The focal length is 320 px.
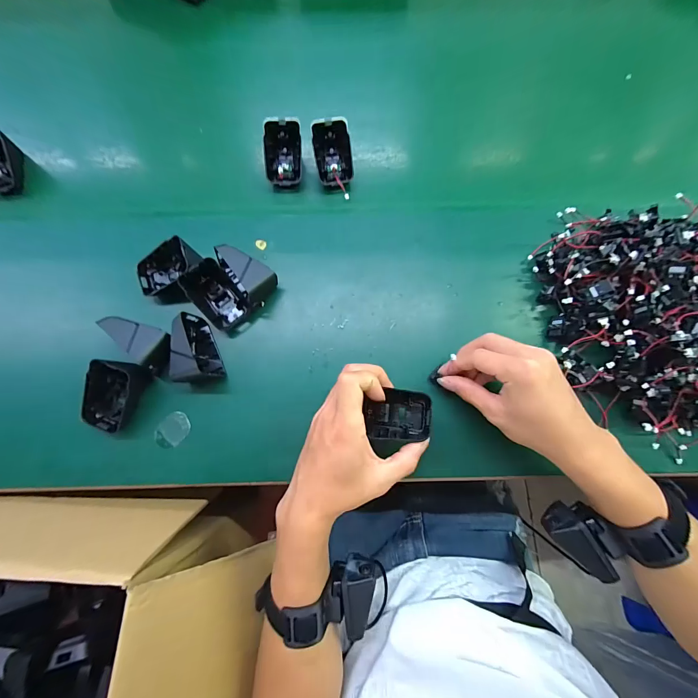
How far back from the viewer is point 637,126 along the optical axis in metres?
0.86

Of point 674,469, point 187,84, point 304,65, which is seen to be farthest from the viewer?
point 304,65

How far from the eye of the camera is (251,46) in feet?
2.29

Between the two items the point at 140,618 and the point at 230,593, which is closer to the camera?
the point at 140,618

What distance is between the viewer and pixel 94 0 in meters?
0.49

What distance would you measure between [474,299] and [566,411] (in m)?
0.15

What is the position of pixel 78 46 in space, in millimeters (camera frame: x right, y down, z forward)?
(-430, -480, 513)

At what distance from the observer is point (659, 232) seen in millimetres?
301

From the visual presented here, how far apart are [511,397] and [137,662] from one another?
13.61 inches

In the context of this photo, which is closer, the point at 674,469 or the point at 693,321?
the point at 693,321

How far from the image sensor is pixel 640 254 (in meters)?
0.30

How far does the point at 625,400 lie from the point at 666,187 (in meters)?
1.03

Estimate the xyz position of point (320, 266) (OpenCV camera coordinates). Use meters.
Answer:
(-0.032, -0.093, 0.367)

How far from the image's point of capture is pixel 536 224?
0.39m

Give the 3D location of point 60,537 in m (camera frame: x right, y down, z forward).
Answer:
(-0.379, 0.249, 0.425)

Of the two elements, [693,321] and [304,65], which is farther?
[304,65]

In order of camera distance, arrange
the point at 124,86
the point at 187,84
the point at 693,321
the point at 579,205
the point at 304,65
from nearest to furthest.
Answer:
the point at 693,321 → the point at 124,86 → the point at 187,84 → the point at 304,65 → the point at 579,205

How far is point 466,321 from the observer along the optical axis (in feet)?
1.17

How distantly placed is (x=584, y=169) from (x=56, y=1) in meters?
1.28

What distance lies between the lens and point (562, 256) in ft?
1.10

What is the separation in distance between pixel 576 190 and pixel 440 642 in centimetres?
128.1

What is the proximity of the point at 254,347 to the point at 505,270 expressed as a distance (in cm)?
29.5

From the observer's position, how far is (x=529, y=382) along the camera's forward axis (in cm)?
25.8
